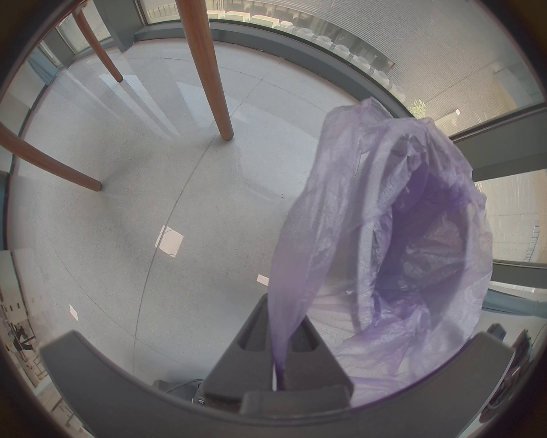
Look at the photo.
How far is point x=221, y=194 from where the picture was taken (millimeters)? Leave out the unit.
284
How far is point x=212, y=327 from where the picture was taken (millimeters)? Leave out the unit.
274
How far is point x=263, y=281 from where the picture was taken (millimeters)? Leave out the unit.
295
